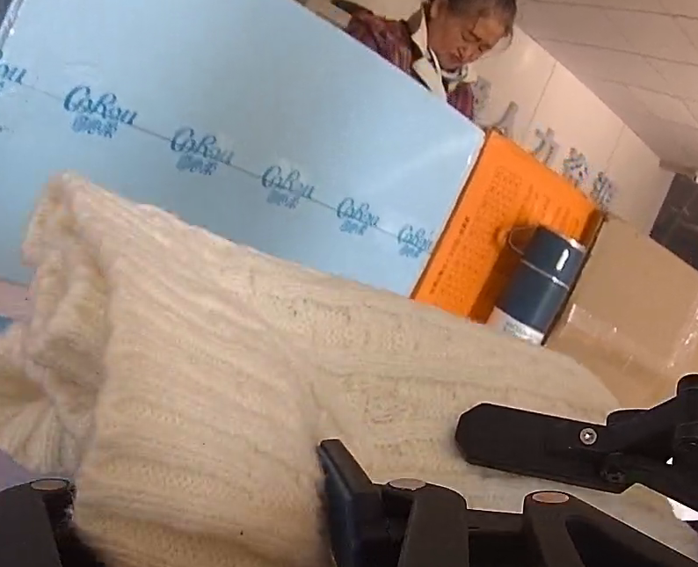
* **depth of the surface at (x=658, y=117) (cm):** 517.7
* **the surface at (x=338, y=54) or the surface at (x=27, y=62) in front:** surface at (x=27, y=62)
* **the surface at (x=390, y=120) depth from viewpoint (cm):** 58.9
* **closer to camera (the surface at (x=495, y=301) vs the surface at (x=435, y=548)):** surface at (x=435, y=548)
